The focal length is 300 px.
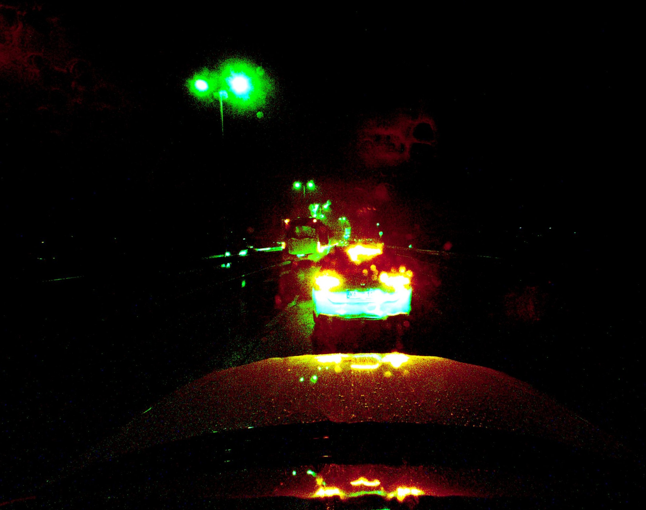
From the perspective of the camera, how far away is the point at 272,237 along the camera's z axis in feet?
230

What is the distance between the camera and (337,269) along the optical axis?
4869 millimetres

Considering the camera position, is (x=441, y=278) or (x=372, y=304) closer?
(x=372, y=304)

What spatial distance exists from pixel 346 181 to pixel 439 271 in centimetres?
1077

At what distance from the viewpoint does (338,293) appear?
4826 mm

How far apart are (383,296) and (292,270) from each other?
14.7 meters

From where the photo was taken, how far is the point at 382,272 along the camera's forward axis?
188 inches

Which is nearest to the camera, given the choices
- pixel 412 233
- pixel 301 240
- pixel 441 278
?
pixel 441 278

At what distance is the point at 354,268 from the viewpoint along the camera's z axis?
4860 millimetres

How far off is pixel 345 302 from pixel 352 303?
0.36 ft

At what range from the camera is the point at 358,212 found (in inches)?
191

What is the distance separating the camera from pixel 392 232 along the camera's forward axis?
74.7 m

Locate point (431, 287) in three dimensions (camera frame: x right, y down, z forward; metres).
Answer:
(3.49, 1.04, 9.43)

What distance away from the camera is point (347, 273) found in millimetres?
4815

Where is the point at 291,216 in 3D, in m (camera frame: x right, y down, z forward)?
(-1.98, -2.39, 18.94)

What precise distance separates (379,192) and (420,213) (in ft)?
112

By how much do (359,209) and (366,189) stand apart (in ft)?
1.08

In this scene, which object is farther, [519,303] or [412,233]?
[412,233]

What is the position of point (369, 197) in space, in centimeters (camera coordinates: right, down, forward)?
(75, -92, 485)

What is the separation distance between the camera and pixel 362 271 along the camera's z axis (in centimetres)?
478

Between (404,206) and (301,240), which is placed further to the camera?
(404,206)

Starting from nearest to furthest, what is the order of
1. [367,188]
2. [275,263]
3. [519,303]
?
[367,188]
[519,303]
[275,263]

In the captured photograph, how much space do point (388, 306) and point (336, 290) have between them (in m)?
0.85
